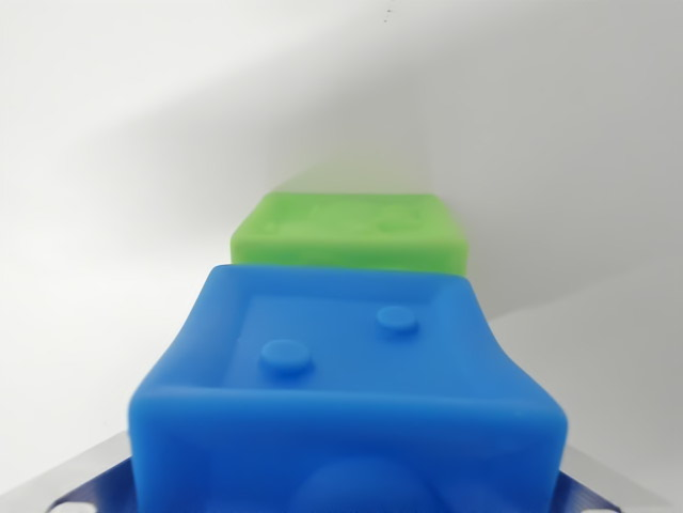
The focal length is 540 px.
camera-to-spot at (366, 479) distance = 0.071 m.
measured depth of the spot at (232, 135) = 0.164 m.
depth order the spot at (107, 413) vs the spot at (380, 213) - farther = The spot at (107, 413).
